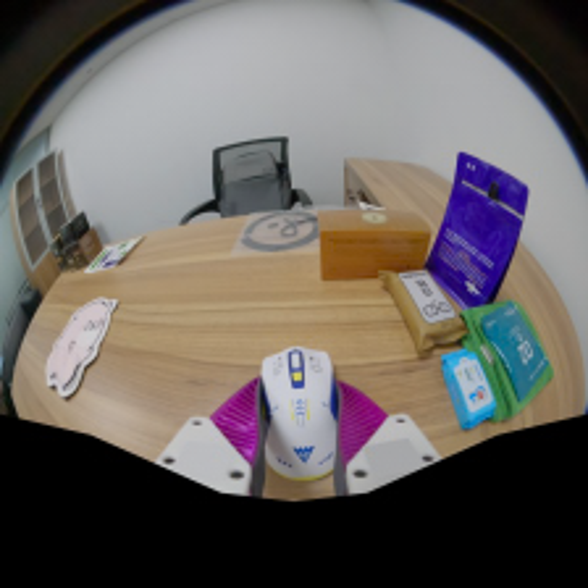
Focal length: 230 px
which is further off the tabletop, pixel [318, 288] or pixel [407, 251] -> pixel [407, 251]
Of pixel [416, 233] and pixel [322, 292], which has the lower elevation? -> pixel [322, 292]
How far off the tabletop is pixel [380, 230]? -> approximately 7.4cm
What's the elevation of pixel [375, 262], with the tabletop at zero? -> approximately 2.7cm
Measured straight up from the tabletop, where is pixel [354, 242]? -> approximately 5.9cm
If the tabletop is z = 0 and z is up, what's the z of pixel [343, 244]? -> approximately 5.6cm
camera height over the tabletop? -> approximately 20.3cm
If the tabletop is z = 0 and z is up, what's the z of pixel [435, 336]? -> approximately 2.3cm
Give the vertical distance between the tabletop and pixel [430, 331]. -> approximately 3.0cm
